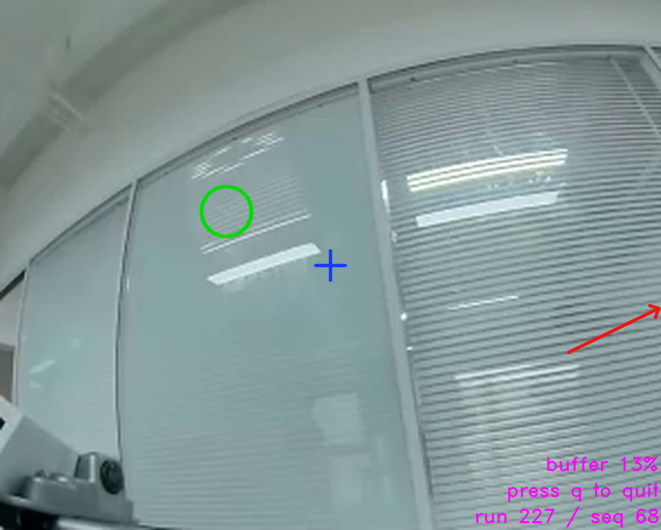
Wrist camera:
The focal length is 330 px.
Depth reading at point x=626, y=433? around 19.5 in
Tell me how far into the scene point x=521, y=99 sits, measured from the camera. around 36.9 in
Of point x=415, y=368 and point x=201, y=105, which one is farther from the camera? point x=201, y=105
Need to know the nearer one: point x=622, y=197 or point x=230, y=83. point x=622, y=197
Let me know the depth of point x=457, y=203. around 34.3 in
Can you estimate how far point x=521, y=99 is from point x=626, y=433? around 39.5 in
